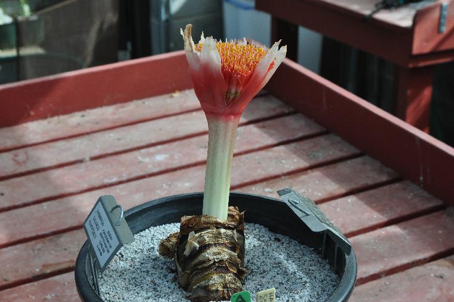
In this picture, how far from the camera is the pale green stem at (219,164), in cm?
87.6cm

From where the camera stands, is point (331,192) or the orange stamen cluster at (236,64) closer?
the orange stamen cluster at (236,64)

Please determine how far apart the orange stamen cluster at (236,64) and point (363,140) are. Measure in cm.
47.9cm

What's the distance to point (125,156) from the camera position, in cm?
128.2cm

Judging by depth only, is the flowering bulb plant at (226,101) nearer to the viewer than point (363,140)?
yes

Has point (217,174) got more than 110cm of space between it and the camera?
no

